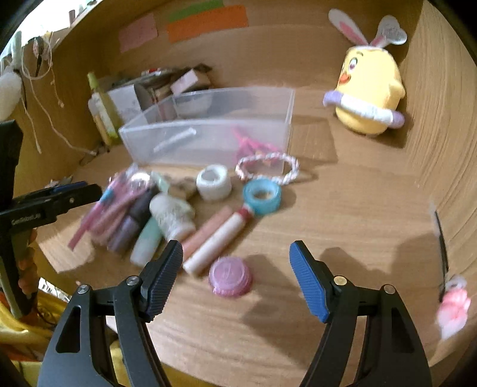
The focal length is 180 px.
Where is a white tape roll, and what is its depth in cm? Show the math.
Location: (214, 184)
Edge pixels: (197, 188), (230, 177)
Apparent size = √((230 − 197)² + (188 − 177)²) = 35 px
True size ≈ 3.7 cm
Distance = focal length × true size ÷ apparent size = 180 × 3.7 ÷ 35 = 19.0 cm
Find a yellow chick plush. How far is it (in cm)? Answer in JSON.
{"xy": [370, 77], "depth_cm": 18.1}
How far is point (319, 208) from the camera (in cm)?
17.9
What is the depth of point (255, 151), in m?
0.209
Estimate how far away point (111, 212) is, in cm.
17.9
